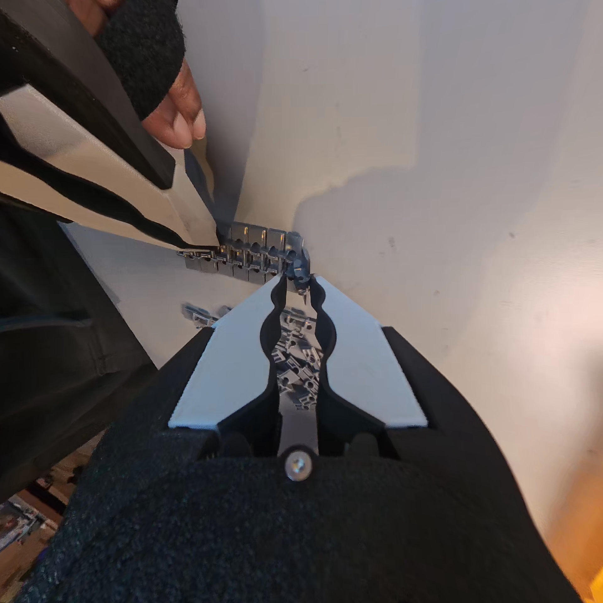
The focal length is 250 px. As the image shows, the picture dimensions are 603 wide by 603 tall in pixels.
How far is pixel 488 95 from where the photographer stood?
0.325 ft

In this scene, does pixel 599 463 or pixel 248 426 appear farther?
pixel 599 463

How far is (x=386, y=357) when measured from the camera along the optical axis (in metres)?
0.082

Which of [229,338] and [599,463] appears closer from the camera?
[229,338]

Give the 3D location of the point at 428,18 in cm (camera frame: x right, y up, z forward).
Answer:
(4.7, 10.5, 9.4)

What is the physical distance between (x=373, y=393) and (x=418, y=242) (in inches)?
3.72

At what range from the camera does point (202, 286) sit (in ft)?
0.641

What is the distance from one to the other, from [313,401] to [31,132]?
208 mm

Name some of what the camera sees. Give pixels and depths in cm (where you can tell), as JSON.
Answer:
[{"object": "single grey link", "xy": [299, 265], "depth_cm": 15.1}, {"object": "chain", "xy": [241, 254]}]

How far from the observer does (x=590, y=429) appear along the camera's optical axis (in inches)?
6.12

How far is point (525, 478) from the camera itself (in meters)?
0.191

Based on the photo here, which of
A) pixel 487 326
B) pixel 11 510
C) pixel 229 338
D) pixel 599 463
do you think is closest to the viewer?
pixel 229 338

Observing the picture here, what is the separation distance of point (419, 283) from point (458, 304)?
25mm

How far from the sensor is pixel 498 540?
0.042 metres

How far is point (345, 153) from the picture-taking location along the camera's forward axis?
4.85 inches

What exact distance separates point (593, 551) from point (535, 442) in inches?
5.52

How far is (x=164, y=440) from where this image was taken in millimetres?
59

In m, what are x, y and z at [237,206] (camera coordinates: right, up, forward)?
(-0.039, 0.058, 0.154)
